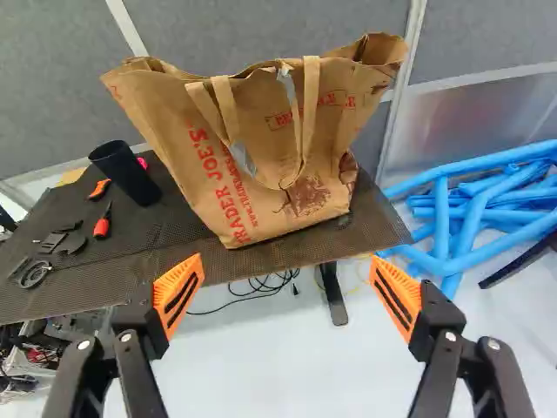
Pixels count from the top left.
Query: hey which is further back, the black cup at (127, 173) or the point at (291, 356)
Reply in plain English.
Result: Between the black cup at (127, 173) and the point at (291, 356), the one lying at greater depth is the point at (291, 356).
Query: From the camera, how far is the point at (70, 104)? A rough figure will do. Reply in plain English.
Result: The camera is separated from the point at (70, 104) by 69 cm.
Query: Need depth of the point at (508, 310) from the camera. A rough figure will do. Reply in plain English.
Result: From the lens, the point at (508, 310) is about 80 cm away.
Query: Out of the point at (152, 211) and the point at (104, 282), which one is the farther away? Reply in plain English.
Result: Looking at the point at (152, 211) and the point at (104, 282), the one further back is the point at (152, 211).
